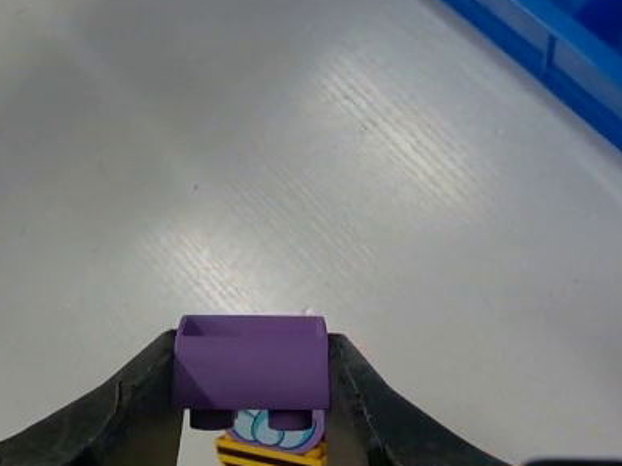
Going by depth from the camera, is the purple brick @ [251, 357] the nearer one relative to the spot at pixel [26, 450]?
(A) Yes (B) No
(B)

need distance the purple brick @ [251, 357] to the spot at pixel [442, 436]
(A) 2 inches (B) 3 inches (C) 6 inches
(A)

Depth estimate for the spot at pixel [457, 386], please.
(A) 21 inches (B) 14 inches
(B)

Camera distance of the spot at pixel [368, 381]?
(A) 2 inches (B) 4 inches
(B)

need distance the spot at pixel [457, 386] to the spot at pixel [26, 450]
(A) 47 inches (B) 12 inches (C) 23 inches
(B)

Tell which is farther away: the spot at pixel [28, 302] or the spot at pixel [442, 436].
(A) the spot at pixel [442, 436] (B) the spot at pixel [28, 302]
(B)

